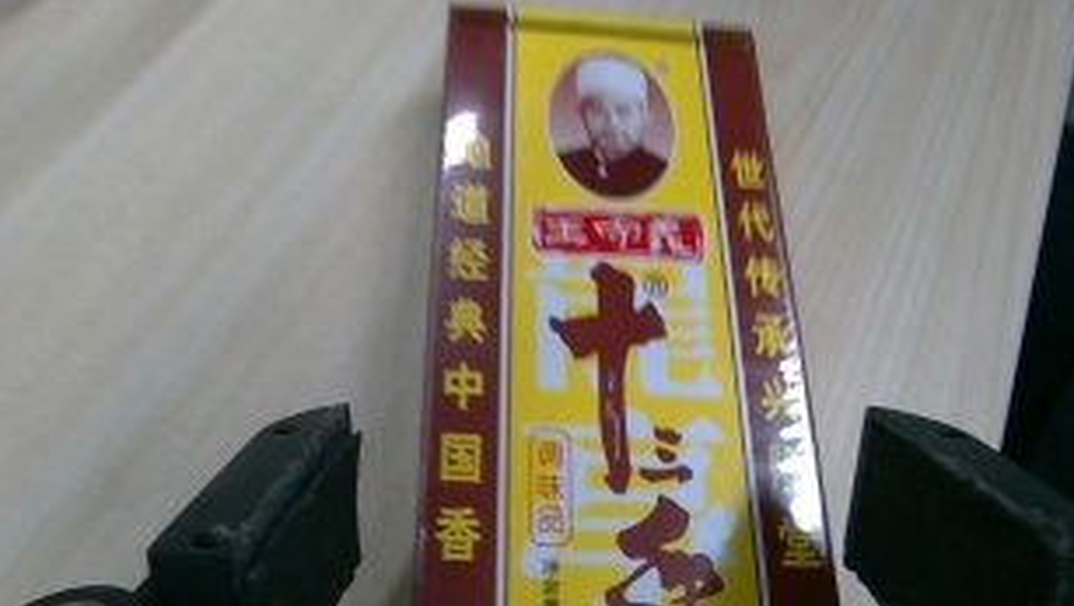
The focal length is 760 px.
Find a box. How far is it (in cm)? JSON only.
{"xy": [627, 576], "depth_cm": 10.2}
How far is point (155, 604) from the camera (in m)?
0.066
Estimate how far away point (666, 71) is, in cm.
13.7
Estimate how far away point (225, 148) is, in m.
0.151
